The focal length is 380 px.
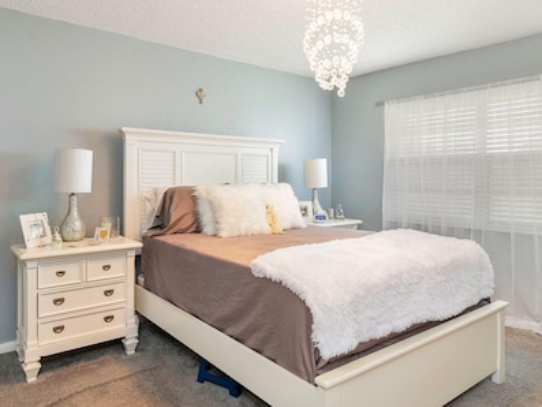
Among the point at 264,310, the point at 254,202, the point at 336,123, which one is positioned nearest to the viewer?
the point at 264,310

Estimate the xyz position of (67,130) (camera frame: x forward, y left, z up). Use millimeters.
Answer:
(2827, 1589, 573)

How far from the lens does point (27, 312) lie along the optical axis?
2.29 m

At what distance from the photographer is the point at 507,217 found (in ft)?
11.0

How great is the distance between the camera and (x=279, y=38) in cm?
322

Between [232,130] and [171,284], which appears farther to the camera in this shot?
[232,130]

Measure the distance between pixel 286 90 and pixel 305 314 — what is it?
3.22 meters

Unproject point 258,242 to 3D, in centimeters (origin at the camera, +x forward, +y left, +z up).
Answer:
(258, 9, -26)

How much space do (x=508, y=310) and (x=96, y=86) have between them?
3980 mm

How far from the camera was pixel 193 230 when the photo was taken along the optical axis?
2.97 meters

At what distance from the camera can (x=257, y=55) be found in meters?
3.64

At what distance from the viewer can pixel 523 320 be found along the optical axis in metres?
3.30

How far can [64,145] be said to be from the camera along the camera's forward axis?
283cm

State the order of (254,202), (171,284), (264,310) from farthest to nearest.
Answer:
1. (254,202)
2. (171,284)
3. (264,310)

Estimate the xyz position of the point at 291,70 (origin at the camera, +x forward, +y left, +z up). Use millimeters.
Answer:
(4171, -225, 1514)

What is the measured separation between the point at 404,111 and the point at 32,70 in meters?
3.43

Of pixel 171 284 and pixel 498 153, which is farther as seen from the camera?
pixel 498 153

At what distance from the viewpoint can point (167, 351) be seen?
8.87 feet

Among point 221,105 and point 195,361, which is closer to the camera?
point 195,361

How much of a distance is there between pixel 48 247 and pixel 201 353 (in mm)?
1227

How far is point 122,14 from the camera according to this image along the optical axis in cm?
266

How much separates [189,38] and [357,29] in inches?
62.4

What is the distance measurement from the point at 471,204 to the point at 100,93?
11.2 ft
